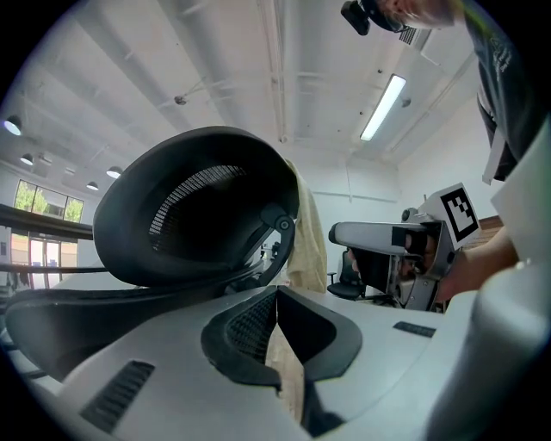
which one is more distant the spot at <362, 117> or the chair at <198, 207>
the spot at <362, 117>
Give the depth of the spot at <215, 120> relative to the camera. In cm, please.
236.5 cm
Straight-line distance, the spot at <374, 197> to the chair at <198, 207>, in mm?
3248 mm
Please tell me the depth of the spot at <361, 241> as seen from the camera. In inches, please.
4.9 in
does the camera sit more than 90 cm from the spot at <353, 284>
yes
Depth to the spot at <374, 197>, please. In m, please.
2.417 m
